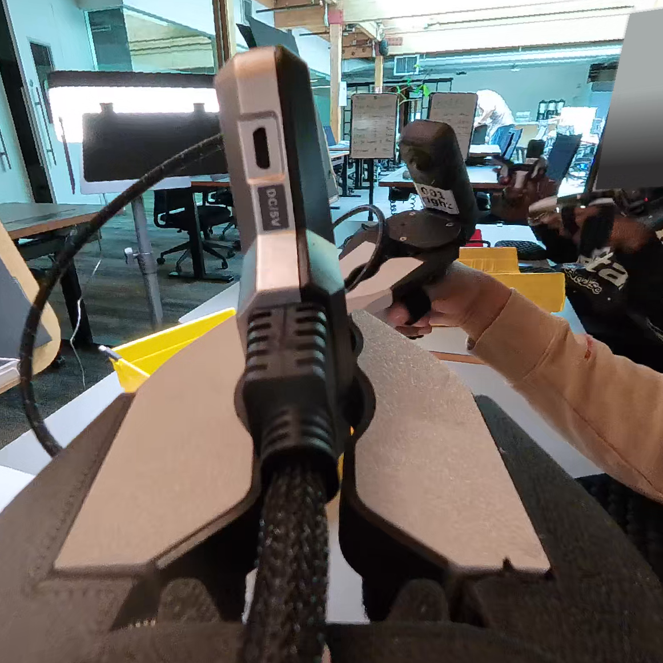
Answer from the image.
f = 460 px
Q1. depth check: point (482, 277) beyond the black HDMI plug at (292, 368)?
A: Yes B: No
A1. A

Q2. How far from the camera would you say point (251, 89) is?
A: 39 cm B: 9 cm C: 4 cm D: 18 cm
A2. B

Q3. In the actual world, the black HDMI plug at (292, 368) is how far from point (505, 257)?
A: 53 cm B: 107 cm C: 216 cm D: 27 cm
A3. B

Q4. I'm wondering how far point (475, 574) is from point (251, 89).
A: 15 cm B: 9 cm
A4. B

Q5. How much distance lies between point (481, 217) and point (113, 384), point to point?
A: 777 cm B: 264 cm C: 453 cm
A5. B

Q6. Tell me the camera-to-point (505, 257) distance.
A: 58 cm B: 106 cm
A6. B

